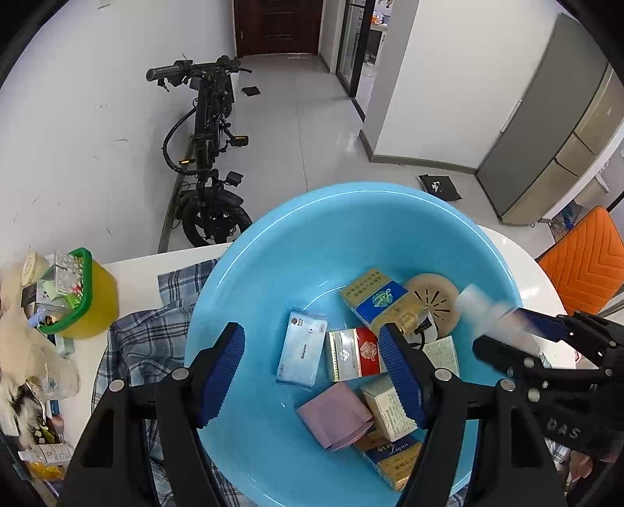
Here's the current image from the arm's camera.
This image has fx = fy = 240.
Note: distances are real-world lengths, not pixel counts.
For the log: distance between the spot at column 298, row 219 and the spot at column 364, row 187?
About 0.063 metres, straight-line.
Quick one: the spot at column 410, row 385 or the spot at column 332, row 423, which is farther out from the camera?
the spot at column 332, row 423
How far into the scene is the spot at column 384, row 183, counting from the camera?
I'd estimate 0.193 metres.
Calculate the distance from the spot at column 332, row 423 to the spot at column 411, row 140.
roughly 1.613 metres
